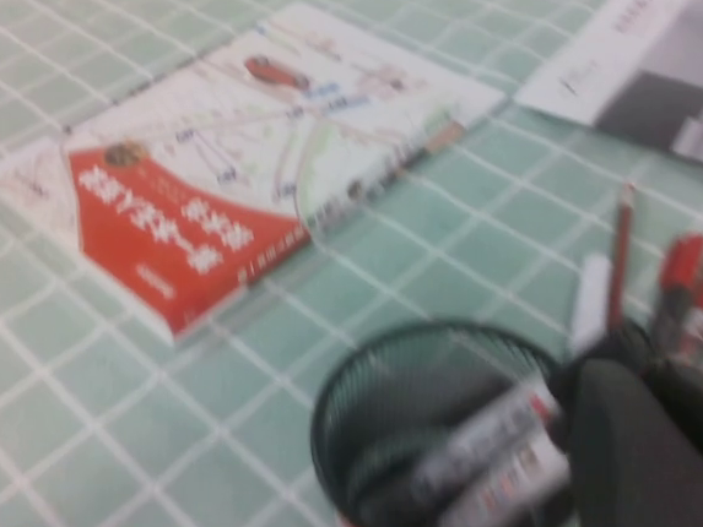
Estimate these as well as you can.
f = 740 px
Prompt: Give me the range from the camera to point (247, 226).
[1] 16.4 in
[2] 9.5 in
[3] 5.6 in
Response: [1] 16.4 in

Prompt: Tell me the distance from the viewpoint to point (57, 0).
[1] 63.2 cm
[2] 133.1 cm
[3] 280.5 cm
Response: [1] 63.2 cm

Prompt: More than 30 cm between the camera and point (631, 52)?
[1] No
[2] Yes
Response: [2] Yes

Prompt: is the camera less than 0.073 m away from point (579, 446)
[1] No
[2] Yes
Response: [1] No

